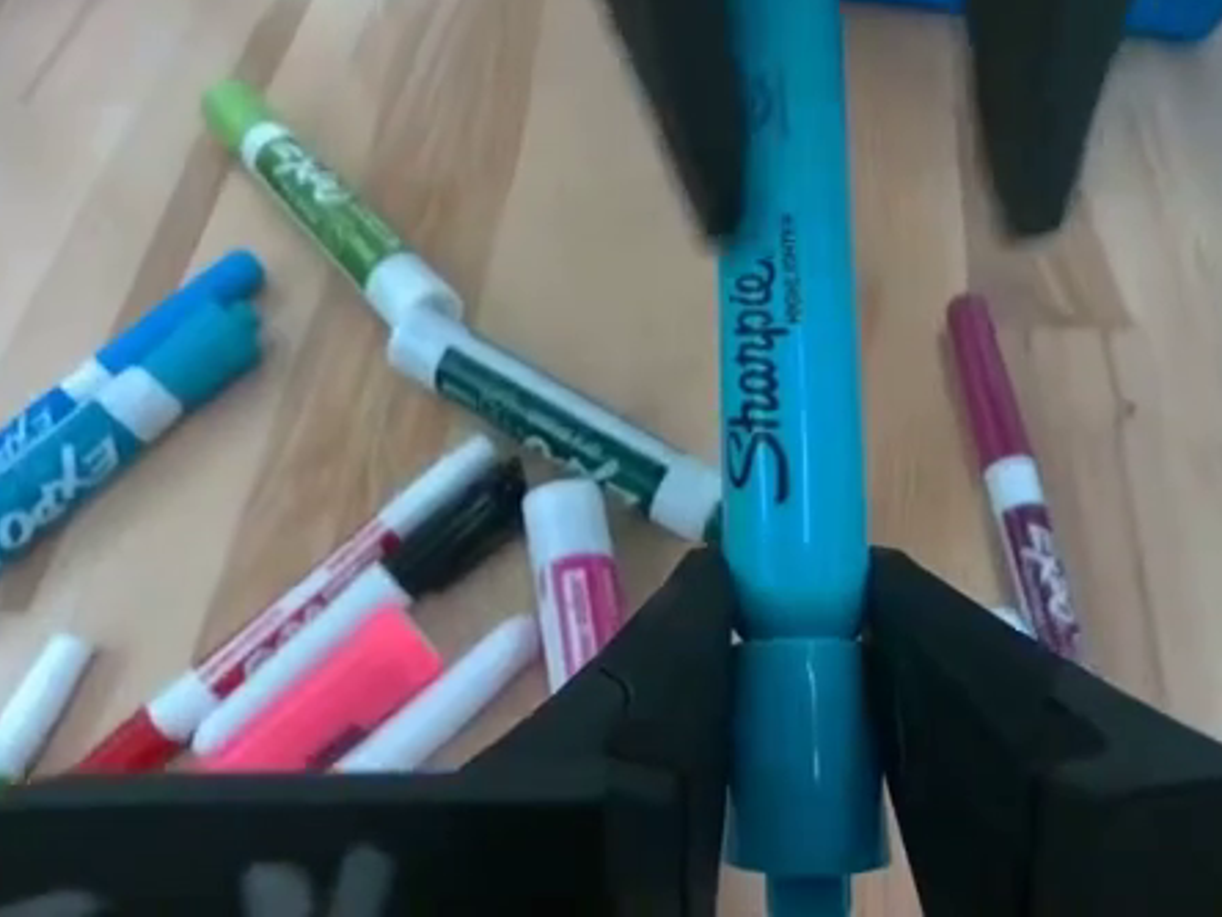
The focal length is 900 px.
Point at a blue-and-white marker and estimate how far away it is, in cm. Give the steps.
Position in the image: (20, 502)
Edges: (12, 466), (57, 522)
Size in the image = √((57 − 12)² + (522 − 466)²) = 72 px
Actual size ≈ 1.6 cm
Distance from the camera = focal length × actual size ÷ size in the image = 900 × 1.6 ÷ 72 = 20.0 cm
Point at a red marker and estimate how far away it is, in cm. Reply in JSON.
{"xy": [992, 406], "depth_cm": 20.8}
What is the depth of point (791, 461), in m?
0.098
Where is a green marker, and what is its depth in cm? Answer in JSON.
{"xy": [356, 238], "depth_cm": 23.4}
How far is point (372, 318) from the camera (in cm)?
24.2
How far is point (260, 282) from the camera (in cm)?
24.3
